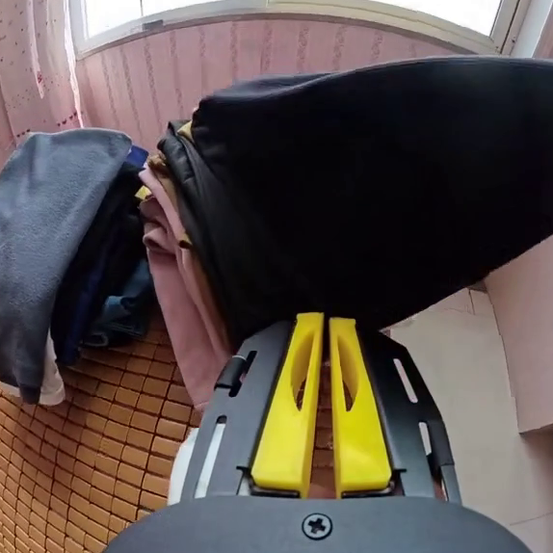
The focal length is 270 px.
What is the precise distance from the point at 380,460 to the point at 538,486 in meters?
1.16

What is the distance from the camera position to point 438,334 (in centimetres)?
93.4

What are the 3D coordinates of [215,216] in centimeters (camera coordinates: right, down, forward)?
(-4.7, -4.6, 20.5)

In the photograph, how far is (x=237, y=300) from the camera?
188 mm

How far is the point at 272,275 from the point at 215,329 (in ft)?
0.20

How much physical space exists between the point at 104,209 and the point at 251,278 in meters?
0.26

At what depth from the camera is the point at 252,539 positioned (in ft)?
0.12

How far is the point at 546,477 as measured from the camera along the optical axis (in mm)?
456

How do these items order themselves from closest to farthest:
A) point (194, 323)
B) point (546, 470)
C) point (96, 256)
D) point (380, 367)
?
point (380, 367)
point (194, 323)
point (96, 256)
point (546, 470)

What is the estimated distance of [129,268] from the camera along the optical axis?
1.199ft

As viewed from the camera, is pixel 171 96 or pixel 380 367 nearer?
pixel 380 367

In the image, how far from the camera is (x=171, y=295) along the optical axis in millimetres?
273

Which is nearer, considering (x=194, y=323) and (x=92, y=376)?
(x=194, y=323)

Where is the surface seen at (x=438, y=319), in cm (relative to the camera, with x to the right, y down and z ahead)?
(67.0, 16.6, 97.9)

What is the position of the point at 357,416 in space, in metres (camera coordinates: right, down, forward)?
(0.023, 0.040, 0.068)

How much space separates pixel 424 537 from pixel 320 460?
284mm

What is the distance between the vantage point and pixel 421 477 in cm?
4.8

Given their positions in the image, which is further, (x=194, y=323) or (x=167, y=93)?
(x=167, y=93)

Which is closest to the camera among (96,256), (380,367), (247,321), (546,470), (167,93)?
(380,367)

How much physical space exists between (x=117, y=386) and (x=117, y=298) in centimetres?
12.6

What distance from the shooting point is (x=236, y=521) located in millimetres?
41

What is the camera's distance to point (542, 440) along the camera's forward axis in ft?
1.79

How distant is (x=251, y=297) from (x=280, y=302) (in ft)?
0.07
